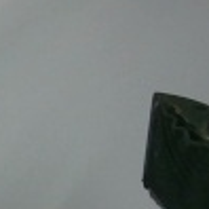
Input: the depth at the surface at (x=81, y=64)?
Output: 23.6 cm
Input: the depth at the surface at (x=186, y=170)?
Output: 9.5 cm
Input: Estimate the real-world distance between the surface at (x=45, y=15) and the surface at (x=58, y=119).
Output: 7.1 cm
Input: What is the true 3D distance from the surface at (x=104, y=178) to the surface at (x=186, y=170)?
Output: 10.6 cm
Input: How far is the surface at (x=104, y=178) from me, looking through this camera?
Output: 19.8 cm
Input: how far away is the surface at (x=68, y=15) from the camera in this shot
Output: 25.7 cm
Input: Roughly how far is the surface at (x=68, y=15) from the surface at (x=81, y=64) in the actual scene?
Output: 3.7 cm
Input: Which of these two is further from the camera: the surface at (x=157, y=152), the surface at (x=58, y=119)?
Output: The surface at (x=58, y=119)
